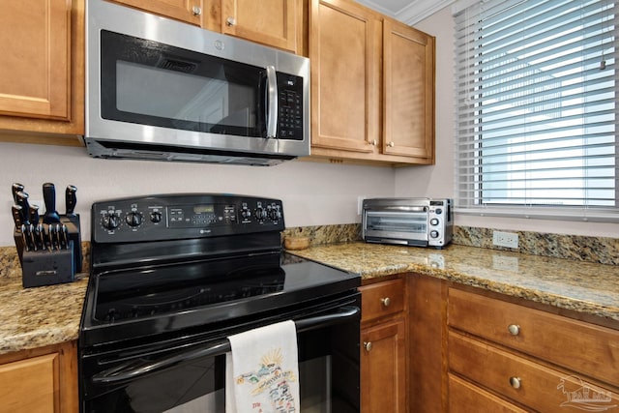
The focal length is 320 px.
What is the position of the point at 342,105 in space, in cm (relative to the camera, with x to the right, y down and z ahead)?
(17, -52, 162)

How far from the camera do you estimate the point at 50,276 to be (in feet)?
3.37

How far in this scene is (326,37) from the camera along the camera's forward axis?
1559mm

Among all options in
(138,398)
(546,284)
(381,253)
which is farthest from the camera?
(381,253)

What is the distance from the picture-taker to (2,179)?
1183 mm

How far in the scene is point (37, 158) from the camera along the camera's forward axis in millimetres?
1235

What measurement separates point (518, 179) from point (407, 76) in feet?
2.78

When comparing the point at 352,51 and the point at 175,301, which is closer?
the point at 175,301

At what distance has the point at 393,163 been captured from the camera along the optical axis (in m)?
2.16

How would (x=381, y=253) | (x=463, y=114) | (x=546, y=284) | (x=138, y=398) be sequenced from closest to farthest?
(x=138, y=398) → (x=546, y=284) → (x=381, y=253) → (x=463, y=114)

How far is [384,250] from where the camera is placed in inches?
66.4

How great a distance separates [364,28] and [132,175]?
1.38 meters

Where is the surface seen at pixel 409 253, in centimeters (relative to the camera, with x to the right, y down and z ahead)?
(51, 24, 160)

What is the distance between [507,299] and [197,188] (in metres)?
1.37

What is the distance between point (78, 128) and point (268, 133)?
641 millimetres

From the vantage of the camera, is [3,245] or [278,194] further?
[278,194]

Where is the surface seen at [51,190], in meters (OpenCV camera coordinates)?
(-0.87, -0.06, 1.07)

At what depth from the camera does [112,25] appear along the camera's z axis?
1.02 metres

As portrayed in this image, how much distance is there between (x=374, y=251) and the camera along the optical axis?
65.2 inches

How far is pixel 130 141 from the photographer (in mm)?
1065

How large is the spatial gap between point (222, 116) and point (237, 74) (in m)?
0.18

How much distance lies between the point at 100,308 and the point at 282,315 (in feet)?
1.62
